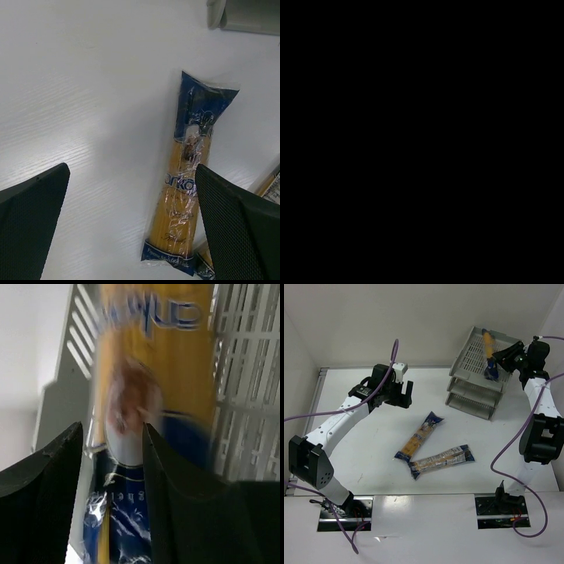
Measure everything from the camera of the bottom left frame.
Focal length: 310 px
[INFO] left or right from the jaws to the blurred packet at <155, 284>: right
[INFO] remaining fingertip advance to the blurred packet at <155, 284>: 84 millimeters
